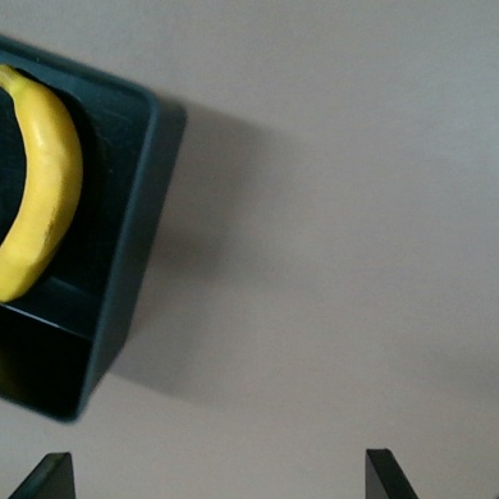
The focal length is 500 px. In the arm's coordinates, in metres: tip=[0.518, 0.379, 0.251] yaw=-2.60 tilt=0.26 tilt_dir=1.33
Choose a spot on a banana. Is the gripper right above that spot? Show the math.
Banana: pixel (51, 192)
Spot straight below the gripper: (293, 262)
Offset right in the picture ≈ -0.177 m
Offset up in the picture ≈ 0.060 m
Picture right, in the arm's axes = (cos(yaw), sin(yaw)) = (cos(-2.60), sin(-2.60)) = (-0.857, -0.516)
Picture up, in the arm's axes = (-sin(yaw), cos(yaw)) = (0.516, -0.857)
Move = offset right * picture right + offset up * picture up = -0.177 * (-0.857, -0.516) + 0.060 * (0.516, -0.857) = (0.183, 0.040) m
Goal = tip + move = (0.518, 0.379) + (0.183, 0.040) = (0.701, 0.419) m
Distance to move = sqrt(0.183^2 + 0.040^2) = 0.187 m
Lined up (within 0.02 m)? 0.187 >= 0.02, so no
